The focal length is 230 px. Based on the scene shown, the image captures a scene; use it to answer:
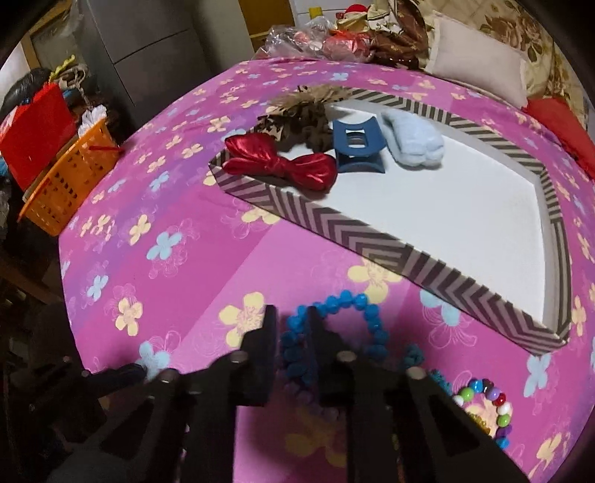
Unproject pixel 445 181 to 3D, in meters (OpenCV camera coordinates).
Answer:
(0.153, -0.071, 0.173)

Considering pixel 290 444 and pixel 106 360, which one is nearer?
pixel 290 444

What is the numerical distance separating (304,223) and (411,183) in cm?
11.0

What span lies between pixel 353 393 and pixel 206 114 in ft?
1.67

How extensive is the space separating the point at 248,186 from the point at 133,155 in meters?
0.41

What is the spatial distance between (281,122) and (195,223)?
13.7 centimetres

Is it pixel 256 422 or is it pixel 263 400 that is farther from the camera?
pixel 256 422

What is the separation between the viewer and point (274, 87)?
1.334ft

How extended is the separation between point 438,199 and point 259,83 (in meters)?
0.52

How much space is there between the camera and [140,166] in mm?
334

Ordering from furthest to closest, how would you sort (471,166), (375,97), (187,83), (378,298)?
(187,83), (375,97), (471,166), (378,298)

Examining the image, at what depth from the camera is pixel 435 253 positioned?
0.464ft

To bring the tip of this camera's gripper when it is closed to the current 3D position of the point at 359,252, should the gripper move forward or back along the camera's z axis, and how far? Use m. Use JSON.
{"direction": "forward", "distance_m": 0.021}

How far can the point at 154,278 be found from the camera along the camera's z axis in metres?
0.18

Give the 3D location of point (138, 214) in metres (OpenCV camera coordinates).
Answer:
(-0.190, -0.051, 0.245)

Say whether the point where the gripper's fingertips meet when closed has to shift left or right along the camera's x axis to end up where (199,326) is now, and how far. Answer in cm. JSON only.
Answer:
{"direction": "left", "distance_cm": 6.4}

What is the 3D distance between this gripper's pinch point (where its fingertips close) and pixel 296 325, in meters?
0.009

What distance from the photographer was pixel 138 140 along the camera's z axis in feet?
1.46

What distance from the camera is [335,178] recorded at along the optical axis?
19.5 centimetres

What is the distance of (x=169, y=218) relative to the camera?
0.735 ft

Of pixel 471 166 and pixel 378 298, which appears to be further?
pixel 471 166

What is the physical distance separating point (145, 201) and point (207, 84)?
21.34 inches

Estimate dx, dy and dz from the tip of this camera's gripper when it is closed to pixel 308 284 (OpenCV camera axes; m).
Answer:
(0.014, -0.017, 0.023)

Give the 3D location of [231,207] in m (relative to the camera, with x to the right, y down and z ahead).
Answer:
(-0.052, -0.044, 0.208)

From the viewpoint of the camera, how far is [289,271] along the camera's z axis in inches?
6.32

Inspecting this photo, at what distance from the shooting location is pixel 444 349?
10.8cm

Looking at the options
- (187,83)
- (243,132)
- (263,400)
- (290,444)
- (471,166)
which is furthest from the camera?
(187,83)
